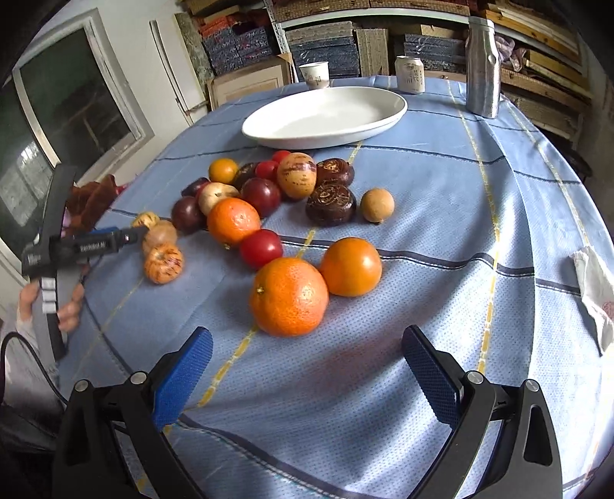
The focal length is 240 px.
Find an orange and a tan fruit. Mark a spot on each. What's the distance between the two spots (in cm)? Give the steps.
Orange: pixel (288, 298), depth: about 11.9 cm
Tan fruit: pixel (378, 201), depth: about 17.5 cm
Offset in the image plane: about 9.2 cm
Depth offset = 17.5 - 11.9 = 5.6 cm
Straight-line distance = sqrt(offset in the image plane^2 + depth offset^2) = sqrt(9.2^2 + 5.6^2) = 10.8 cm
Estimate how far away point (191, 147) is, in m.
0.433
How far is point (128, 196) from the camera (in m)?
0.379
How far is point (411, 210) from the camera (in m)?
0.186
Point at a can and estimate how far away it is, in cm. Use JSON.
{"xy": [414, 71], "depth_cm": 34.1}
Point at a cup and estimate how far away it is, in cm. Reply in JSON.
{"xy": [316, 71], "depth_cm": 42.5}
